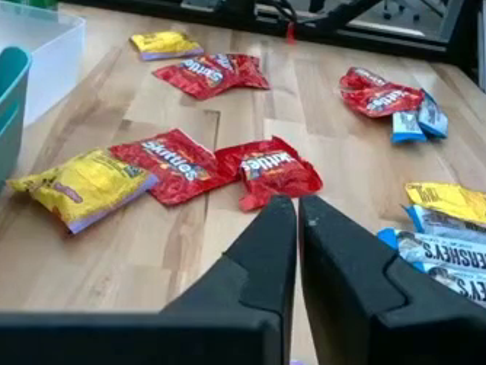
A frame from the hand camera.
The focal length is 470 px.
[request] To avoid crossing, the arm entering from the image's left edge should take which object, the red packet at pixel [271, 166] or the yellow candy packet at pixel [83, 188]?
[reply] the yellow candy packet
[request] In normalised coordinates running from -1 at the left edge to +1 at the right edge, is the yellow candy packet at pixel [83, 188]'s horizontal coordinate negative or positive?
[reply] negative
